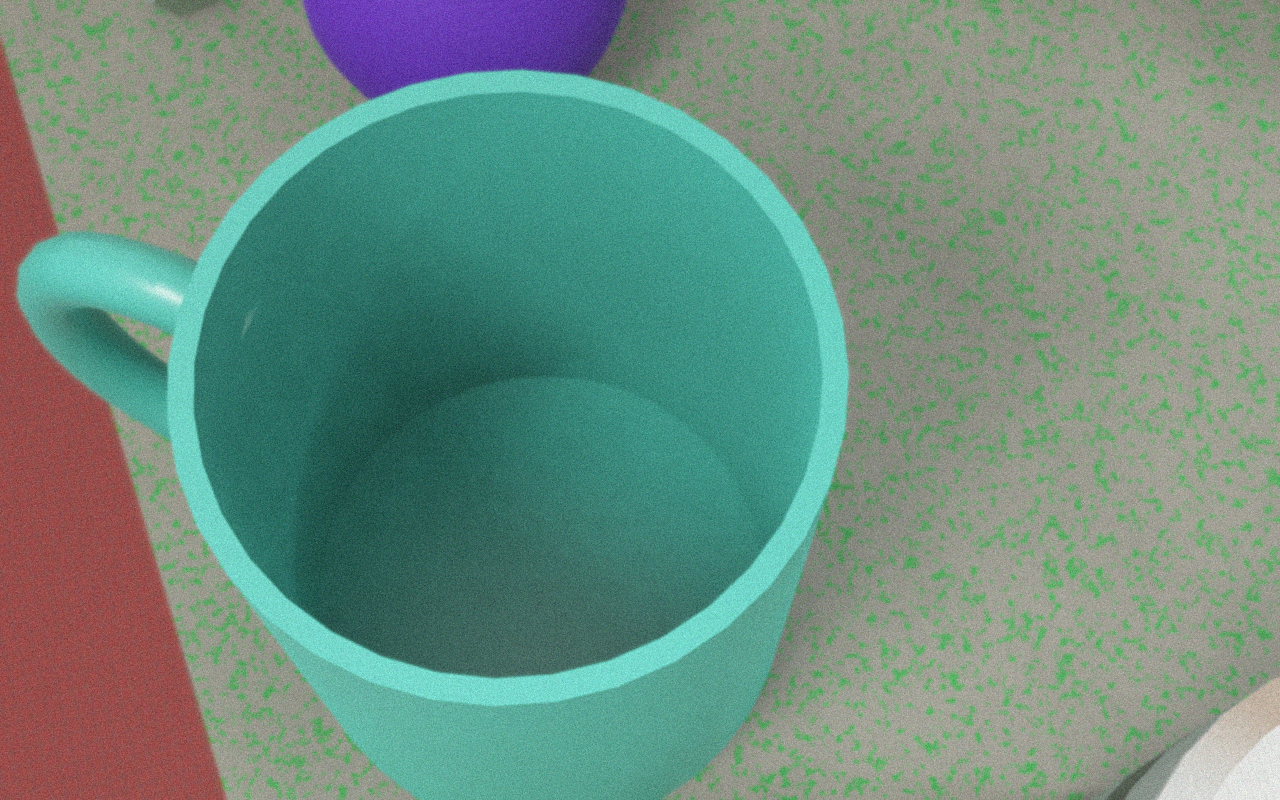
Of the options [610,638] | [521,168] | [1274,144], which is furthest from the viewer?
[1274,144]

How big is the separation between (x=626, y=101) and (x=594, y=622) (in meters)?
0.105

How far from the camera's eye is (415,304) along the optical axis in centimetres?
28.1

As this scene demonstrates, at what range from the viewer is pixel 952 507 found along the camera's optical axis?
0.318 m

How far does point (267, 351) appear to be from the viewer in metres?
0.249

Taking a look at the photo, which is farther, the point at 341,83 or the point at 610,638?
the point at 341,83

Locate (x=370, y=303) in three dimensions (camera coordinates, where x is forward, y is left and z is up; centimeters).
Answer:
(27.1, 3.9, 1.4)

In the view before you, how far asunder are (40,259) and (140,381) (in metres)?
0.042

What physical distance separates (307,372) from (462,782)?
62 mm

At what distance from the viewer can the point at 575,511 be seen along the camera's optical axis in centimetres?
31.3

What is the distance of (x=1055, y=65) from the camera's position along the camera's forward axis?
348 millimetres

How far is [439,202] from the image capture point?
0.838ft

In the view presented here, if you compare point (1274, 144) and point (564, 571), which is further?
point (1274, 144)

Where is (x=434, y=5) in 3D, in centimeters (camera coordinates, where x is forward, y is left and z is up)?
(29.7, 3.2, 6.2)

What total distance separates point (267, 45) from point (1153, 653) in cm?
19.1

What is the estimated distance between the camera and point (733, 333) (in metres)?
0.267

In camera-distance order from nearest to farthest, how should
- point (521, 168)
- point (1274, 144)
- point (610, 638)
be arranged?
point (521, 168), point (610, 638), point (1274, 144)

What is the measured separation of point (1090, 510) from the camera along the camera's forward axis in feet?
1.044

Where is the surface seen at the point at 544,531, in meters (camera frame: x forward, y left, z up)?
(0.312, 0.016, -0.022)

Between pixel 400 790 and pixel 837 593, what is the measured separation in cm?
7.8

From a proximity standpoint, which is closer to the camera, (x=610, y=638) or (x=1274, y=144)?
(x=610, y=638)

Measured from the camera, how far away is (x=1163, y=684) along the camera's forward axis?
308mm

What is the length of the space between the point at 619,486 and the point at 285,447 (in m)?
0.065
